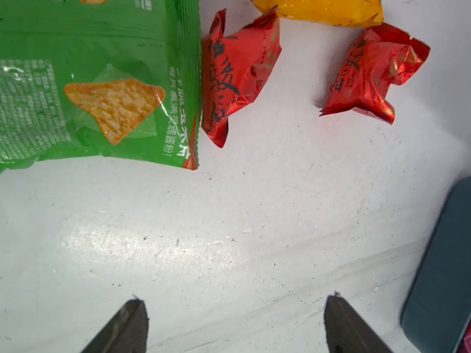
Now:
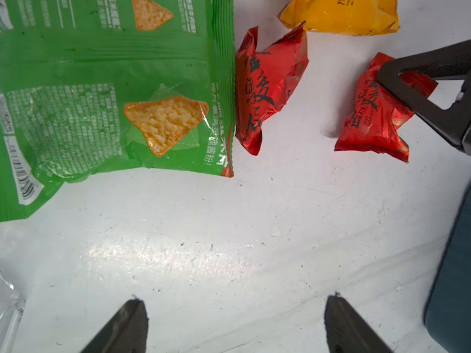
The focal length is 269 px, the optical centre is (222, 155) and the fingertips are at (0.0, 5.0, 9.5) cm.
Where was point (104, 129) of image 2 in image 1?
[43, 111]
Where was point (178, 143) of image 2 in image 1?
[133, 130]
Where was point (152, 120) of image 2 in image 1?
[103, 104]
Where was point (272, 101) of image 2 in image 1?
[237, 89]
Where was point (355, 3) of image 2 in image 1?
out of view
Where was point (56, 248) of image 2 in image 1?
[4, 238]
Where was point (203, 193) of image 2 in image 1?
[169, 186]
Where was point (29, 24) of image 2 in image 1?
out of view
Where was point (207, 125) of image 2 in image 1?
[165, 112]
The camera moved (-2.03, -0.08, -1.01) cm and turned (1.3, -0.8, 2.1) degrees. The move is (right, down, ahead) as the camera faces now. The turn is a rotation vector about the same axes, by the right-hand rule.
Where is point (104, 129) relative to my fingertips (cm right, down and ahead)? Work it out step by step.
Match in image 1: (43, 111)
Lens distortion: small
Corrected for the turn = (43, 111) rotated by (-1.3, 0.8, -2.1) degrees = (48, 124)
Parallax in x = 48 - 104 = -56 px
Pixels from centre = 48 - 222 = -174 px
Depth = (focal length * move right - pixels from centre * move ahead) / parallax = (269 * (-2.03) - (-174) * (-1.01)) / (-56) = (-546.07 - 175.74) / (-56) = -721.81 / (-56) = 12.9 cm
Right of the camera = (x - centre x) * depth / focal length = (104 - 222) * 12.9 / 269 = -5.7 cm
Down from the camera = (y - centre y) * depth / focal length = (129 - 155) * 12.9 / 269 = -1.2 cm
From the fingertips = (right, down, depth) - fingertips = (-5.7, -1.2, 12.9) - (0.0, 5.0, 9.5) = (-5.7, -6.2, 3.4) cm
Between the fingers? no
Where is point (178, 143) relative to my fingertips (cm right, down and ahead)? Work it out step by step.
Match in image 1: (133, 130)
Lens distortion: small
Corrected for the turn = (133, 130) rotated by (-1.3, 0.8, -2.1) degrees = (137, 139)
Parallax in x = 137 - 178 = -41 px
Pixels from centre = 137 - 222 = -85 px
Depth = (focal length * move right - pixels from centre * move ahead) / parallax = (269 * (-2.03) - (-85) * (-1.01)) / (-41) = (-546.07 - 85.85) / (-41) = -631.92 / (-41) = 15.4 cm
Right of the camera = (x - centre x) * depth / focal length = (178 - 222) * 15.4 / 269 = -2.5 cm
Down from the camera = (y - centre y) * depth / focal length = (143 - 155) * 15.4 / 269 = -0.7 cm
From the fingertips = (right, down, depth) - fingertips = (-2.5, -0.7, 15.4) - (0.0, 5.0, 9.5) = (-2.5, -5.7, 5.9) cm
Between the fingers? no
